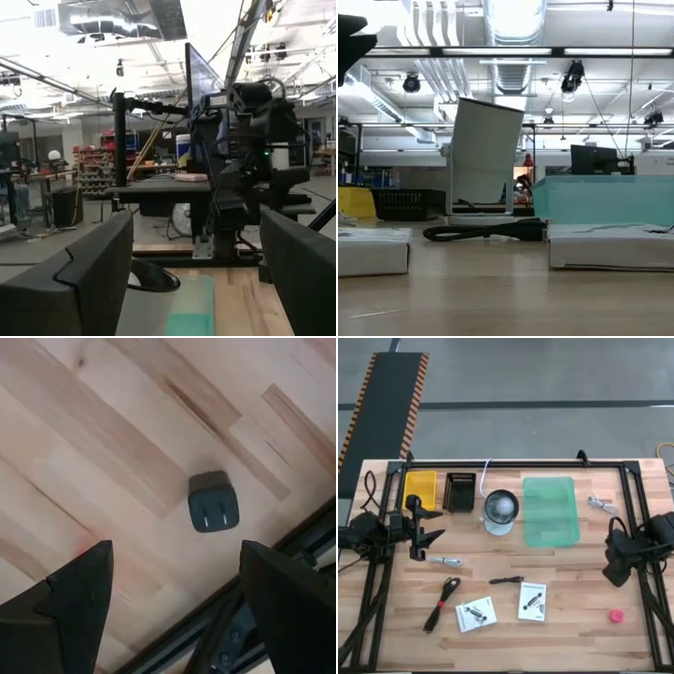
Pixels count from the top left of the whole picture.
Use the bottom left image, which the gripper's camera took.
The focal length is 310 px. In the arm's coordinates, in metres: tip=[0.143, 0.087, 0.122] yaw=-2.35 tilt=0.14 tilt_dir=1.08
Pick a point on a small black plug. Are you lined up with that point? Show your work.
Small black plug: at (214, 505)
Going straight down, the gripper lands at: (191, 461)
Error right in the picture ≈ 0.018 m
Error up in the picture ≈ -0.019 m
Picture right, in the arm's axes = (cos(yaw), sin(yaw)) = (cos(-2.35), sin(-2.35)) = (-0.703, -0.711)
Picture up, in the arm's axes = (-sin(yaw), cos(yaw)) = (0.711, -0.703)
Move = error right × picture right + error up × picture up = 0.018 × (-0.703, -0.711) + (-0.019) × (0.711, -0.703) = (-0.026, 0.001) m
New position = tip + move = (0.143, 0.087) + (-0.026, 0.001) = (0.117, 0.088) m
Distance to move = √((-0.026)² + 0.001²) = 0.026 m
Lined up (within 0.02 m)? 0.026 ≥ 0.02, so no
